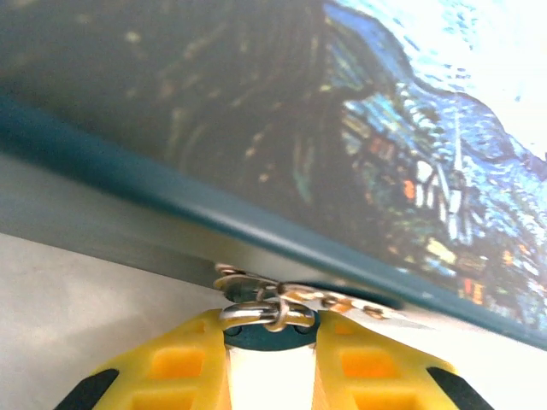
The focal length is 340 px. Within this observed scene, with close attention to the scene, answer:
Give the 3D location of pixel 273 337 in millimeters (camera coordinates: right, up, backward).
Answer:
(1, -33, -84)

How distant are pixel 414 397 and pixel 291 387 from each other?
7.3 centimetres

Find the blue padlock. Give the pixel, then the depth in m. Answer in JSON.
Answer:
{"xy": [269, 336], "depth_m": 0.084}

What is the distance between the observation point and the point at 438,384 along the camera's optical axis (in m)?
0.057

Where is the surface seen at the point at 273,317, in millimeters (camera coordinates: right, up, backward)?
(1, -27, -80)

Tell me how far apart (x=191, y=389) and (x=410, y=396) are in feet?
0.123

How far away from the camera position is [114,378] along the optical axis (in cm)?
6.0

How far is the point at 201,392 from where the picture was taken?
0.186 ft

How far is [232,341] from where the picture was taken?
7.3 cm

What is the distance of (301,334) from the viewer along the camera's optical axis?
0.077m

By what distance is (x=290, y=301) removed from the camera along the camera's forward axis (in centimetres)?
7.9

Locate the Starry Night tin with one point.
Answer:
[359,145]

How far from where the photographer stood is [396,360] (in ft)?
0.214

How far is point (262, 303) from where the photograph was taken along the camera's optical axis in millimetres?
81
